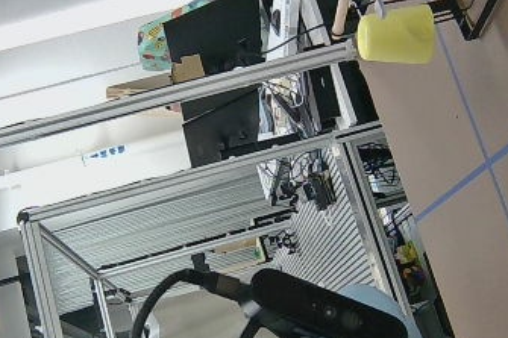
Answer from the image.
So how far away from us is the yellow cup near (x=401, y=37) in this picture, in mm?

879

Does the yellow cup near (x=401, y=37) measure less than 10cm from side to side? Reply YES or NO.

YES

